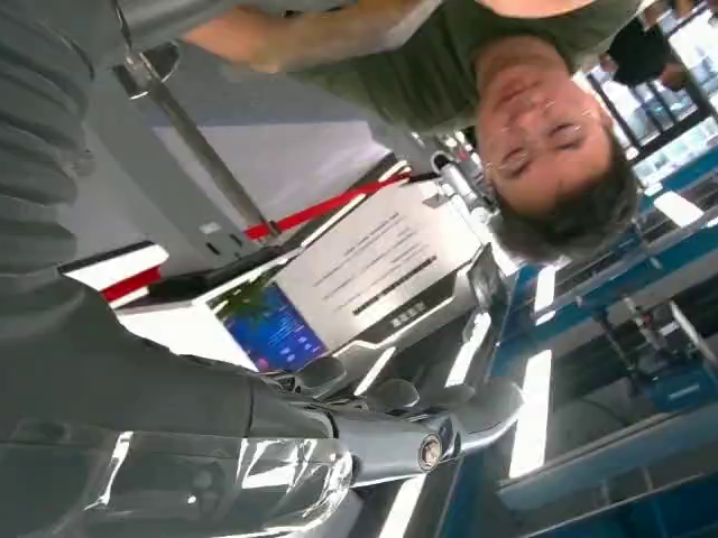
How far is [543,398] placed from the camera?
2.970 meters

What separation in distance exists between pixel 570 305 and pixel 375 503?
90.24 inches

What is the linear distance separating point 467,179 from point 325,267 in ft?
14.786

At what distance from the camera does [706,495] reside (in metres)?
1.747

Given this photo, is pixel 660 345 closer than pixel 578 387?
Yes

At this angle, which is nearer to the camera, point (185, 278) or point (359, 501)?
point (185, 278)

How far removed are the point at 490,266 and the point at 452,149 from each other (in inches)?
140.47

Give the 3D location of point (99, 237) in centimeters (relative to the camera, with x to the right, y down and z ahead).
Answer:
(-167.3, -20.6, 329.3)

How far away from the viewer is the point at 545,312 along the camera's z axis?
418.5 cm

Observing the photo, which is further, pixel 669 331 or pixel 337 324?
pixel 337 324

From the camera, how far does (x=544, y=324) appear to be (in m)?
4.064

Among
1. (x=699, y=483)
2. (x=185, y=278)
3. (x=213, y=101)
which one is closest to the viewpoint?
(x=185, y=278)

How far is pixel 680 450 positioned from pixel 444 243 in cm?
427.4

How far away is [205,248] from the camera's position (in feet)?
4.399

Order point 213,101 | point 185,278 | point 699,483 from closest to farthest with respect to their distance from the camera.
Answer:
point 185,278 → point 699,483 → point 213,101

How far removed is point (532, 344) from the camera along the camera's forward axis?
4043 millimetres

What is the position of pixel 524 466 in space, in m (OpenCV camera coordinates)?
(0.874, 1.047, 2.467)

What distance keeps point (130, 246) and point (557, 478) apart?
323.5cm

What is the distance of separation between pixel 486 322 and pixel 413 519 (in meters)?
2.350

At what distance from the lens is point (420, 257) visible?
6.152 metres

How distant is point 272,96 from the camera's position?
122.17 inches

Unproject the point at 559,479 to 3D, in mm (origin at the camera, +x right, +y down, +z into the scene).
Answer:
(960, 1011, 2222)

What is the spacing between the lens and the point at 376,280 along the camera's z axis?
6299 millimetres
